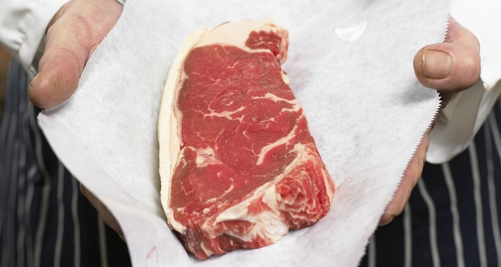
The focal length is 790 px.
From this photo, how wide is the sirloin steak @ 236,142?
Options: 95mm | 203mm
95mm
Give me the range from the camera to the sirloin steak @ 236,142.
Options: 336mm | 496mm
496mm
